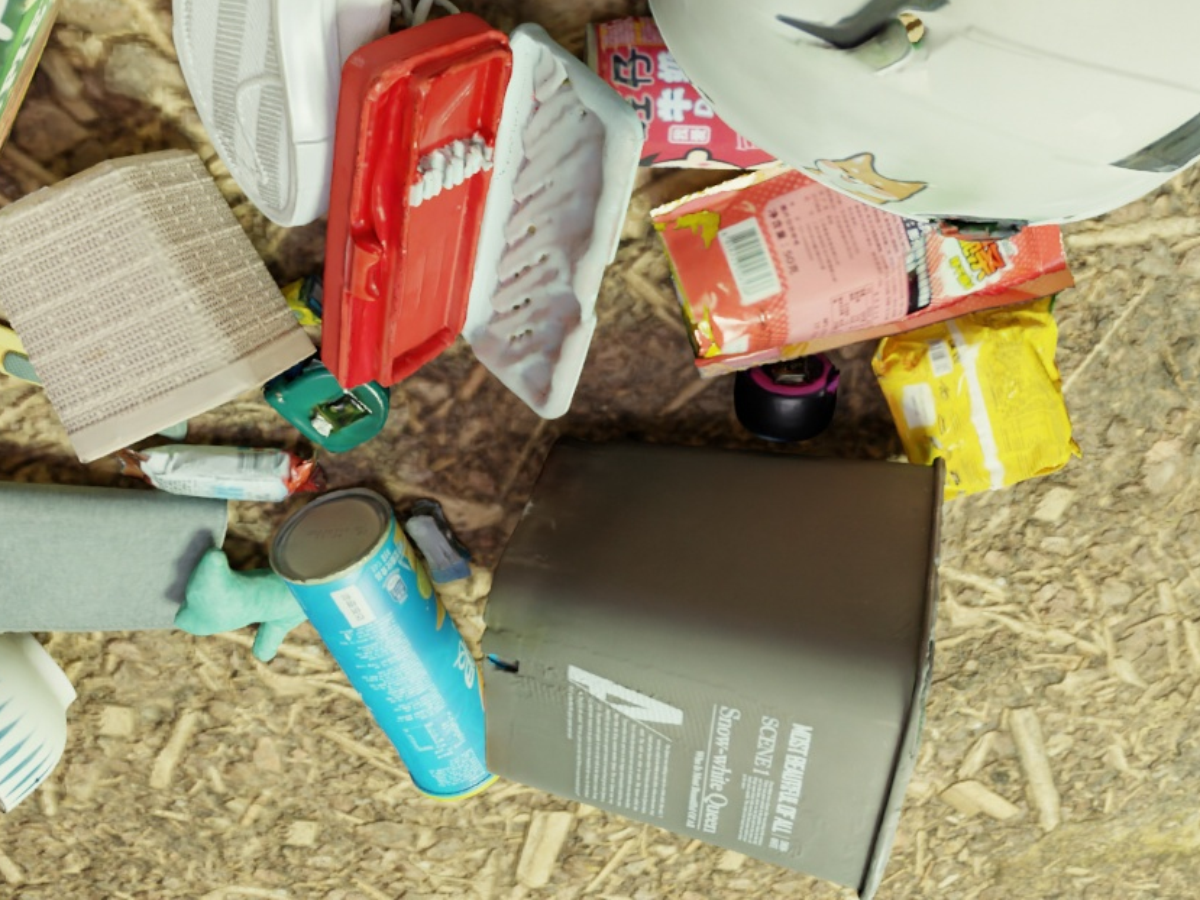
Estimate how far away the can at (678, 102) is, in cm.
60.3
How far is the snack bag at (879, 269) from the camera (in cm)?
67.2
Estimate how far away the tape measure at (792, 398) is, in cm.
72.1
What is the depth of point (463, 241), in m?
0.547
